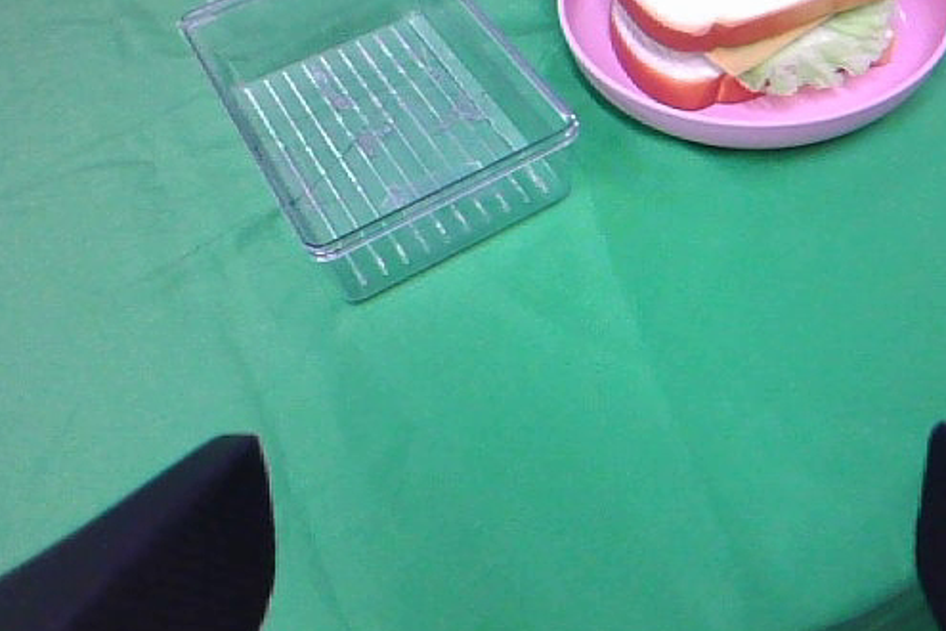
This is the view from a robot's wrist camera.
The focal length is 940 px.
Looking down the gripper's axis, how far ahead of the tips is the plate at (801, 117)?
367 millimeters.
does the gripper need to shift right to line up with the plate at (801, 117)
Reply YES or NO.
YES.
